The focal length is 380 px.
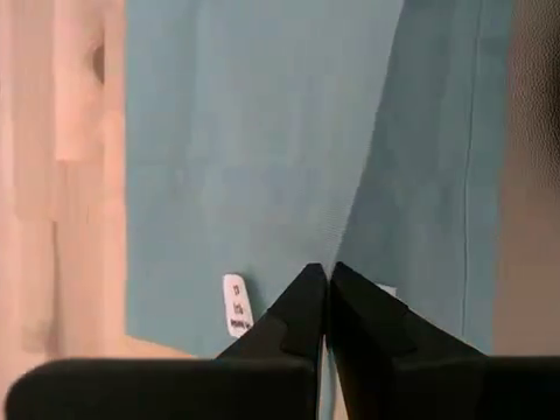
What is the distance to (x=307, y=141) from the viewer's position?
0.227 metres

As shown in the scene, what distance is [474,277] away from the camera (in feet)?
0.673

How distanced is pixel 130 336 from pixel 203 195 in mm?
123

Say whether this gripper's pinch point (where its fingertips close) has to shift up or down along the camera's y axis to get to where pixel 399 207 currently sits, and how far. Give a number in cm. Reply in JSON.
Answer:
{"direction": "up", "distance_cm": 2.2}

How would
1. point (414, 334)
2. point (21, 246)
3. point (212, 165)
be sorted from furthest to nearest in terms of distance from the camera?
point (21, 246), point (212, 165), point (414, 334)

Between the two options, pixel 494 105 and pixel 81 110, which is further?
pixel 81 110

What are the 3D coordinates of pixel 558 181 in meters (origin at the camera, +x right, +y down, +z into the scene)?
(0.146, -0.015, 0.192)

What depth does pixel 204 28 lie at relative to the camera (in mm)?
246

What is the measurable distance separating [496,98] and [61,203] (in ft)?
0.994

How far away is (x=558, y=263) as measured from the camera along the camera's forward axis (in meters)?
0.195

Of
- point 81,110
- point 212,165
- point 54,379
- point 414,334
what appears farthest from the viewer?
point 81,110

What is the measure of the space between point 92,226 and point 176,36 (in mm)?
150

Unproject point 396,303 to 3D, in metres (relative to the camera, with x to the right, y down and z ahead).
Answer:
(0.023, 0.019, 0.075)

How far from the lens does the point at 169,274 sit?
26.7 cm

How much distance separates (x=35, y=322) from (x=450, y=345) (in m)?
0.343

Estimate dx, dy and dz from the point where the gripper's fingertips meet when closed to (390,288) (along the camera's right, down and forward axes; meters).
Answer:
(0.051, 0.026, 0.108)

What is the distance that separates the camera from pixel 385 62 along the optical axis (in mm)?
211

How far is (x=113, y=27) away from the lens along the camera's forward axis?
0.267 meters

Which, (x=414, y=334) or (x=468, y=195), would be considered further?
(x=468, y=195)

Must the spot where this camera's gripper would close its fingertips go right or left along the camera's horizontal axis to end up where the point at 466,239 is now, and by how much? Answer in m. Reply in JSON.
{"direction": "right", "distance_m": 0.090}

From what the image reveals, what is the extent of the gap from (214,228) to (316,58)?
4.89 inches

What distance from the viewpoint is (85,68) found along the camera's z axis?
0.277m

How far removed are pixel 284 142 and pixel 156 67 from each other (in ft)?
0.349

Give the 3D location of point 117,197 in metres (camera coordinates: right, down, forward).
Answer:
(-0.118, -0.009, 0.276)

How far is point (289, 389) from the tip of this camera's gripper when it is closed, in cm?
7.6

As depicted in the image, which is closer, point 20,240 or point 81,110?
point 81,110

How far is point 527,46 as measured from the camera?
0.192m
